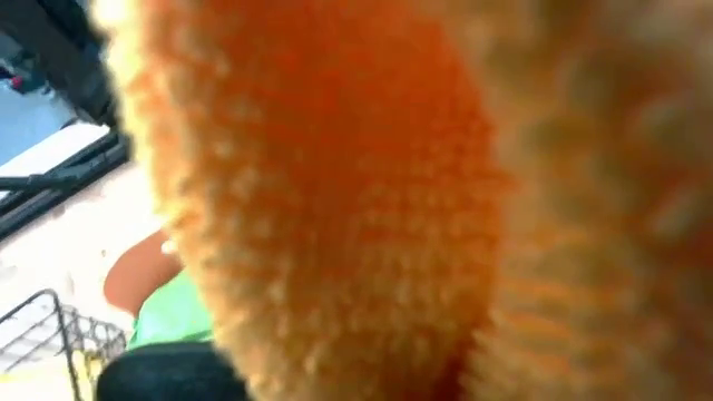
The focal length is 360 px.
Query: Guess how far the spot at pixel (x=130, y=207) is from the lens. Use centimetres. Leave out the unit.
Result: 58.3
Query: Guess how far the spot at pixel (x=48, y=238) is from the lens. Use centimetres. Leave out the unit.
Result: 59.6
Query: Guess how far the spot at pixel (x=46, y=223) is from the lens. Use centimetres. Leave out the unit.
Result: 61.3
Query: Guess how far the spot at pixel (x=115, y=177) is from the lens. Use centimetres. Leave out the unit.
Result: 62.3
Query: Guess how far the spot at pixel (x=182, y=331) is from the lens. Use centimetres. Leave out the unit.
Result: 37.0
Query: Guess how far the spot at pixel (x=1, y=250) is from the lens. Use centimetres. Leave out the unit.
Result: 60.9
